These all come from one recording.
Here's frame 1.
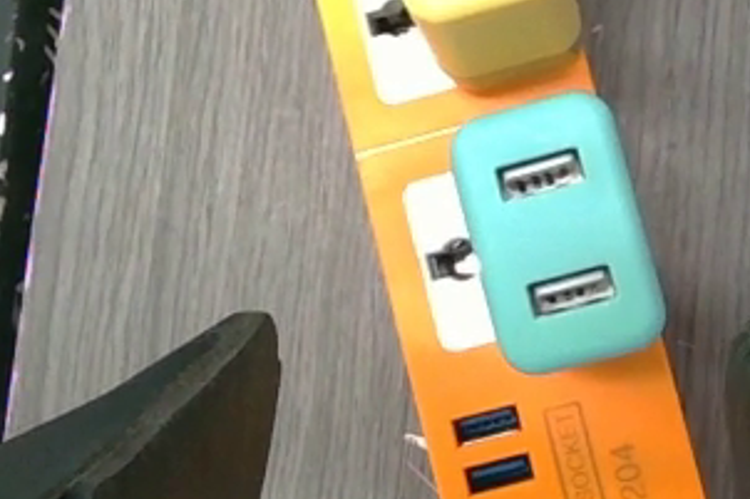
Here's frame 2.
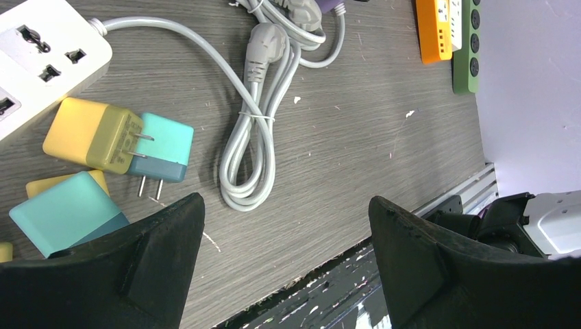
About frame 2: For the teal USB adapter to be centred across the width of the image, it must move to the right.
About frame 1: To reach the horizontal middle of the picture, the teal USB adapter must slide left.
